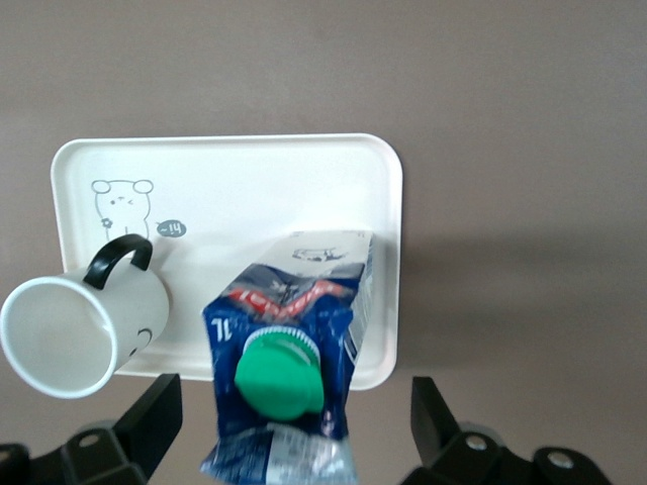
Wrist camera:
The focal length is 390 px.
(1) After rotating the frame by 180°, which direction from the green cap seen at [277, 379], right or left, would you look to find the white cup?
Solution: right
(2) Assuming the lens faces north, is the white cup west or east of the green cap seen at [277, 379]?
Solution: west
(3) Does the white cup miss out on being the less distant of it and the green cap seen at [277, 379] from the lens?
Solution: yes
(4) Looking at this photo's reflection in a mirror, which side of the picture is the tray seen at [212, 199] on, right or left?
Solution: right
